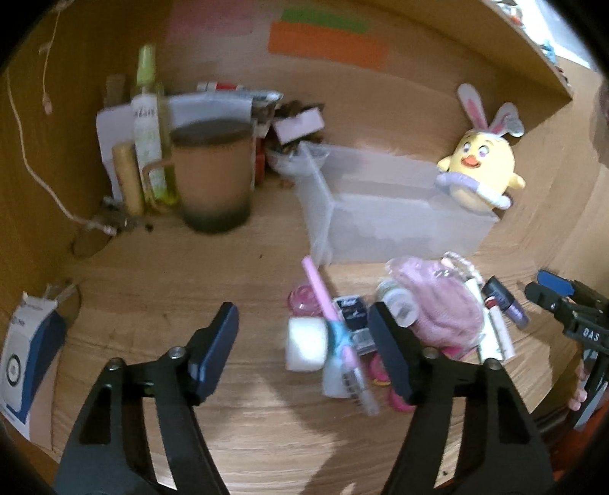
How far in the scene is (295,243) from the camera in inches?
10.39

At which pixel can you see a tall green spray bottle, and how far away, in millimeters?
(148, 125), 189 millimeters

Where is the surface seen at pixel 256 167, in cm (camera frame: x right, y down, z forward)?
(-6.8, -11.5, 32.1)

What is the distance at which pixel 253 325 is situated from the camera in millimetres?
181

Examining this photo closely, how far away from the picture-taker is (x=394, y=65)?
31.3 cm

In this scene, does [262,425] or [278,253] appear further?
[278,253]

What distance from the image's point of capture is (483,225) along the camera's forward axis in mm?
243

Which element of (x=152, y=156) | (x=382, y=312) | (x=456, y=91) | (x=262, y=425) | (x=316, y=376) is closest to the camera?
(x=382, y=312)

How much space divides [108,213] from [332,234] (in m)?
0.309

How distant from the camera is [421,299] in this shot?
0.577 feet

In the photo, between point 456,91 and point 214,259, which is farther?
point 456,91

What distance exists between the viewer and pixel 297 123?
0.316 meters

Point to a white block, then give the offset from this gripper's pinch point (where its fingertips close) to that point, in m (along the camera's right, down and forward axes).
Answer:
(306, 348), offset (0.002, 0.028, 0.005)

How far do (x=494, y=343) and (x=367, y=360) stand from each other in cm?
14.5

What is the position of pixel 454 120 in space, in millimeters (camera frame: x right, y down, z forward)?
(337, -283, 388)

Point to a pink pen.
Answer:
(330, 323)

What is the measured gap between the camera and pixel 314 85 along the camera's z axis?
1.101ft

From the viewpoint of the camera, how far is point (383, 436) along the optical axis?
0.389 ft

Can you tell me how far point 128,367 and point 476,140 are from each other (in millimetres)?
560

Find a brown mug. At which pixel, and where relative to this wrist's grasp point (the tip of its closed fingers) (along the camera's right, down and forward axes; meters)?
(213, 175), offset (-0.087, -0.104, 0.077)

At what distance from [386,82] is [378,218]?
0.320 metres
